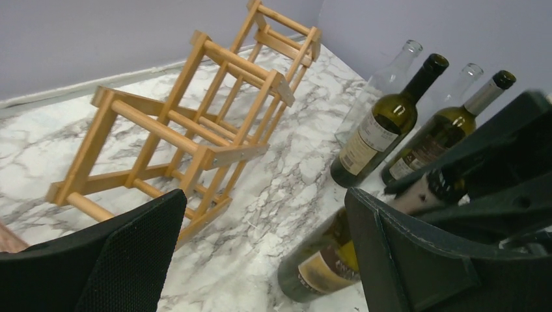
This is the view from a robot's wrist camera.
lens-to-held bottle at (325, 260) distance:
29.4 cm
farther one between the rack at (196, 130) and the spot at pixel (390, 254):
the rack at (196, 130)
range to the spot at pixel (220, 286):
41.1 cm
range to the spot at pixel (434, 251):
7.0 cm
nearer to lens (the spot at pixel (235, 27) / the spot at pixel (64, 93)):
the spot at pixel (64, 93)
